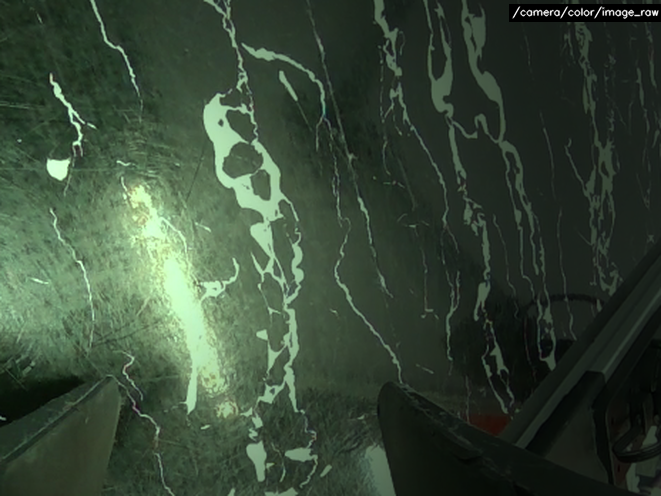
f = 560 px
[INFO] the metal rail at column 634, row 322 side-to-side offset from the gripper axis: Right: 306 millimetres.
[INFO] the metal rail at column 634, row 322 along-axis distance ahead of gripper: 207 millimetres.
